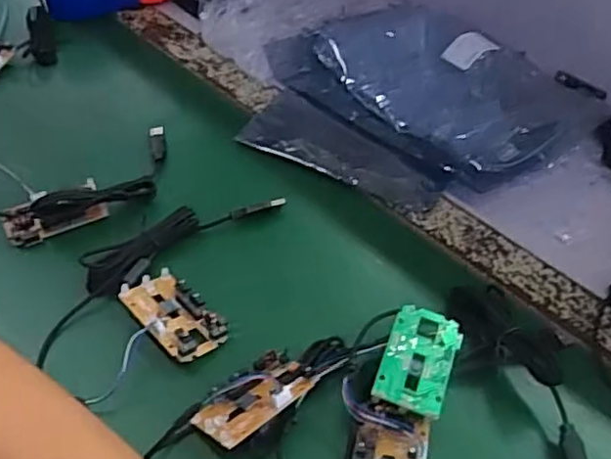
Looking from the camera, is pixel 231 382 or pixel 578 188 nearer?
pixel 231 382

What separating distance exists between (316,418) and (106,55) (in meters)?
0.508

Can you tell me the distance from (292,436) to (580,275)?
28.0 cm

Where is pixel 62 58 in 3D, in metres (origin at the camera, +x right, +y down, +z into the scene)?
(-0.272, -0.191, 0.709)

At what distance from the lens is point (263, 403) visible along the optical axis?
1.298 feet

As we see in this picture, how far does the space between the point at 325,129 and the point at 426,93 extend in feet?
0.374

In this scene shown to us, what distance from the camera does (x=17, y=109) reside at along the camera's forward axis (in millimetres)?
664

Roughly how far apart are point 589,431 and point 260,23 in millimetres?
537

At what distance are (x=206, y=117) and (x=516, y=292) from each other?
34.9 cm

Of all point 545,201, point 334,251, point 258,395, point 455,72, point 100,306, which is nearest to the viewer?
point 258,395

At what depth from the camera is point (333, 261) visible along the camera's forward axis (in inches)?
20.52

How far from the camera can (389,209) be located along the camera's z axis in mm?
560

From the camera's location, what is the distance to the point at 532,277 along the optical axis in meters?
0.517

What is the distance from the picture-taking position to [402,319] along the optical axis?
0.449 metres

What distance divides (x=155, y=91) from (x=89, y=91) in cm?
7.2

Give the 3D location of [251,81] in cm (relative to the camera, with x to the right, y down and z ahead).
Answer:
(-5.8, -16.0, 69.0)

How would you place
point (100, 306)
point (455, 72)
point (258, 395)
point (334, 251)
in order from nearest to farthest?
point (258, 395), point (100, 306), point (334, 251), point (455, 72)

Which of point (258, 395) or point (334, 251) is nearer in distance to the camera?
point (258, 395)

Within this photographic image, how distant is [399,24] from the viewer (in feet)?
2.329

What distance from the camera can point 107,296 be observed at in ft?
1.573

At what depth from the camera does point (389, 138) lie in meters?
0.621

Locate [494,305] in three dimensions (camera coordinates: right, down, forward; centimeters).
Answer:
(14.4, 5.8, 48.5)

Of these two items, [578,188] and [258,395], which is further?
[578,188]
